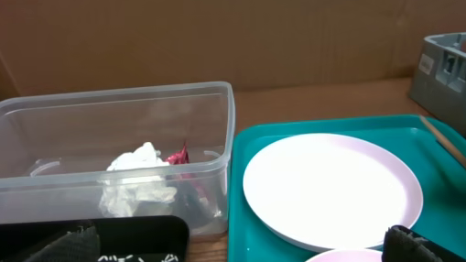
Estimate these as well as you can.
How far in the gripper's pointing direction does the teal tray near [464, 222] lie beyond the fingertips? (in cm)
Approximately 15.1 cm.

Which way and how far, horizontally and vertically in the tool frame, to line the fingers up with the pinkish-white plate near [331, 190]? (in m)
0.102 m to the right, 0.136 m down.

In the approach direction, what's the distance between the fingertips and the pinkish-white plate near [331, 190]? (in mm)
Approximately 205 mm.

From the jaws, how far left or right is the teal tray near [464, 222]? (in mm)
219 mm to the right.

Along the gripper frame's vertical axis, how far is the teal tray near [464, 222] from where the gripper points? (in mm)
135 mm down.

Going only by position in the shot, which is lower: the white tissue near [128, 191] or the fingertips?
The fingertips.

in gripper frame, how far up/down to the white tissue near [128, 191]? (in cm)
8.4 cm down.

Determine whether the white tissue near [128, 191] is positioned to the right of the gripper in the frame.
No.

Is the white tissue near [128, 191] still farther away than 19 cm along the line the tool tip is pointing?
No.

